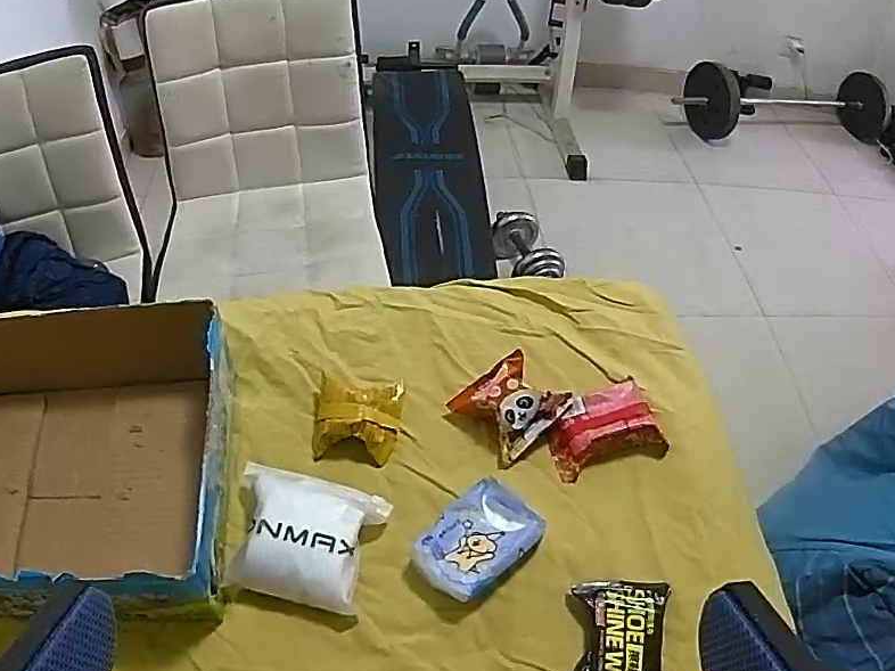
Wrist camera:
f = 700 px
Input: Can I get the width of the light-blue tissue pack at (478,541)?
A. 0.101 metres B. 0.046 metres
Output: A
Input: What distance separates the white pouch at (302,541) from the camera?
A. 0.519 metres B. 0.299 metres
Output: A
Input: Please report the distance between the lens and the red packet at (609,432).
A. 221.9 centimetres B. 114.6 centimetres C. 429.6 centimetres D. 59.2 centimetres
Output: D
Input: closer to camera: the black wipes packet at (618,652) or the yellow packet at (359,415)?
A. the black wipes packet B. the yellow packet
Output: A
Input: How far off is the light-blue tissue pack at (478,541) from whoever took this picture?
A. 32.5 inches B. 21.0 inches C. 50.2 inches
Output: B
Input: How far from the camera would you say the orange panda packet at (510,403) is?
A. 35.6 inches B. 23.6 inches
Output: B
